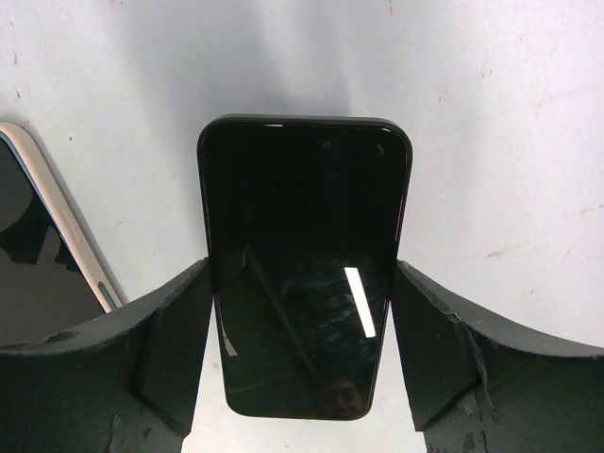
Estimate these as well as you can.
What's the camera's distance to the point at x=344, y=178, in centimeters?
12.6 cm
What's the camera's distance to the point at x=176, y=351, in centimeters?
10.5 cm
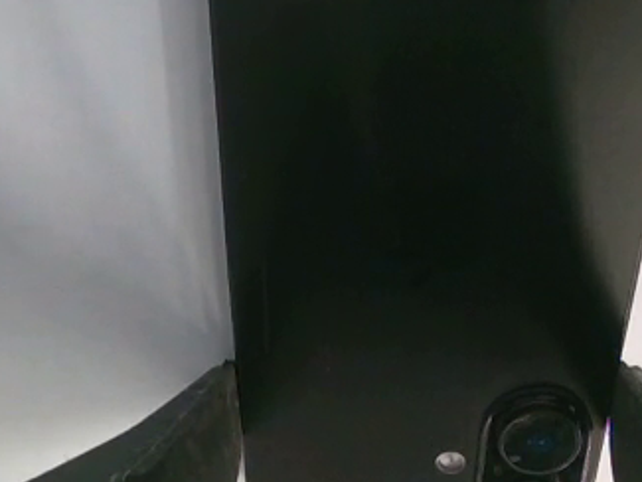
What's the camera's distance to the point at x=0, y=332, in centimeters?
13.7 cm
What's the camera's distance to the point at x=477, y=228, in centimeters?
12.5 cm
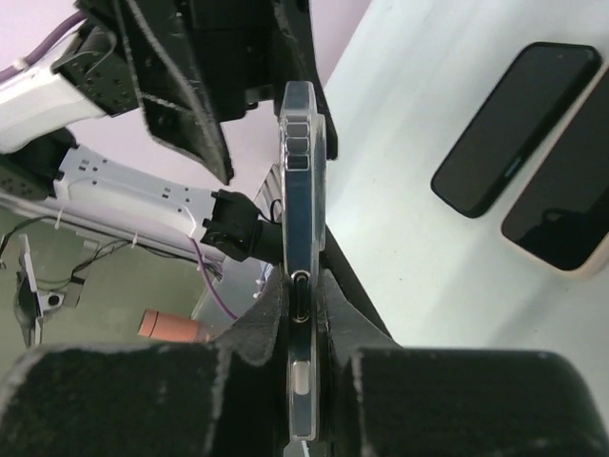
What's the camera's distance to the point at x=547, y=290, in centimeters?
24.4 cm
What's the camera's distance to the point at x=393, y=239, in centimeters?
40.5 cm
